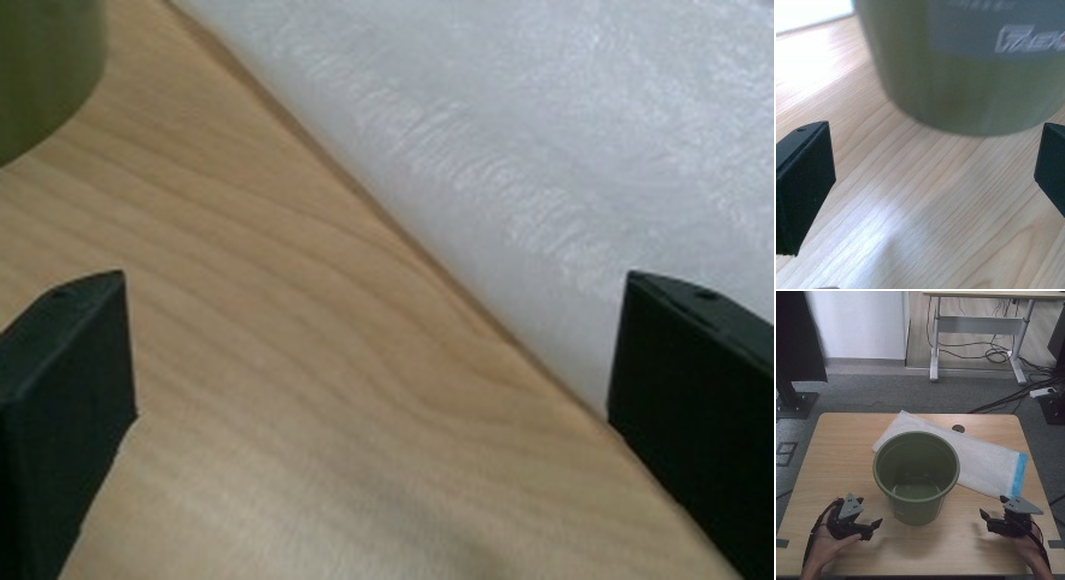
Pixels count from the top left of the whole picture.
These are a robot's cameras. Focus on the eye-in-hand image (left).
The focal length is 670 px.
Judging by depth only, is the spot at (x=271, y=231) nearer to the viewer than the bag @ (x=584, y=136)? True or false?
true
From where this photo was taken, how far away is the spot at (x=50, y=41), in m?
0.179
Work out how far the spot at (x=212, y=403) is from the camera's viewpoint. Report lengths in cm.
14.5
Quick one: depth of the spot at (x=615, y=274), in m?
0.186
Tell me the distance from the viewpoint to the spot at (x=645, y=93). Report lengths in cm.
24.9
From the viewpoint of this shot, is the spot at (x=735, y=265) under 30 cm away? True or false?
true
